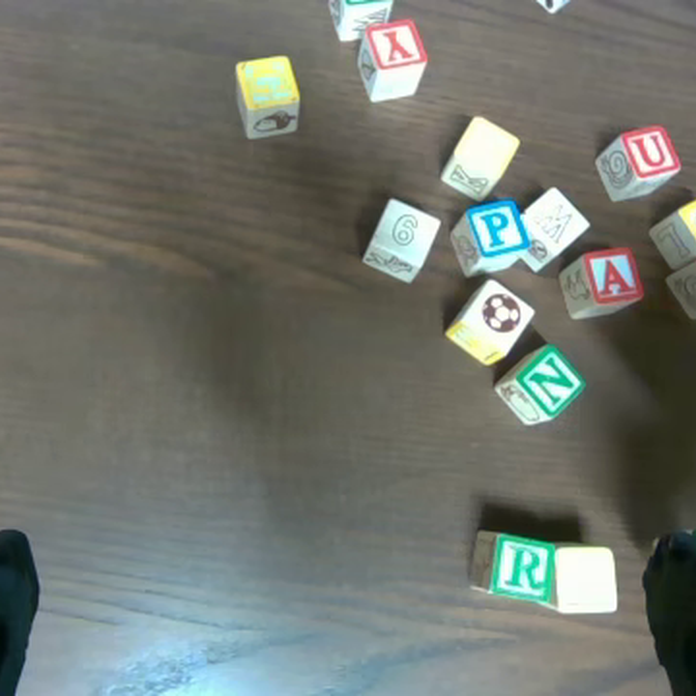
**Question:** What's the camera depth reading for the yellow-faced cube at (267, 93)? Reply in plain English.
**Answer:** The distance between the camera and the yellow-faced cube at (267, 93) comes out to 340 mm.

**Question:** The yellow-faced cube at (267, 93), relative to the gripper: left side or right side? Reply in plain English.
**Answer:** The side of the gripper that the yellow-faced cube at (267, 93) is on is the left.

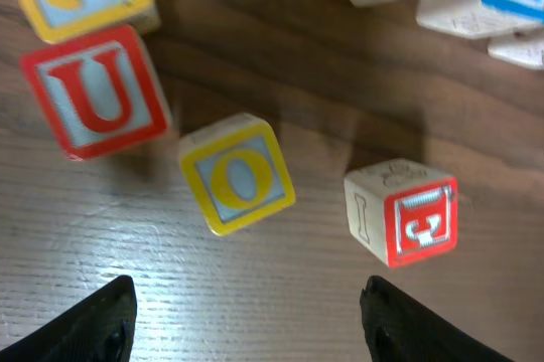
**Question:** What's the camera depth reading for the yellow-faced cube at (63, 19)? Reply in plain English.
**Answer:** The distance between the camera and the yellow-faced cube at (63, 19) comes out to 81 mm.

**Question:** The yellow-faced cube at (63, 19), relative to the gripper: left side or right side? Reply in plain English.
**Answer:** The side of the gripper that the yellow-faced cube at (63, 19) is on is the left.

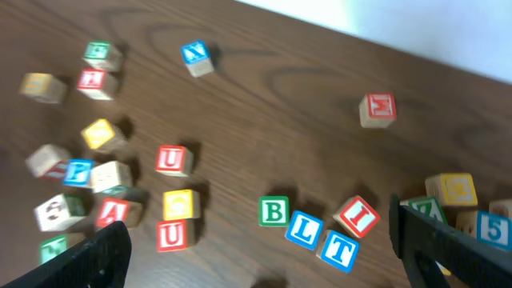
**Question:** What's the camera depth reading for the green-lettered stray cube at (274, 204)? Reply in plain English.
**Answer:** The distance between the camera and the green-lettered stray cube at (274, 204) comes out to 268 mm.

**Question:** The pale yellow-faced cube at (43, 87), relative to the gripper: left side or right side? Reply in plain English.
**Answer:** The side of the gripper that the pale yellow-faced cube at (43, 87) is on is the left.

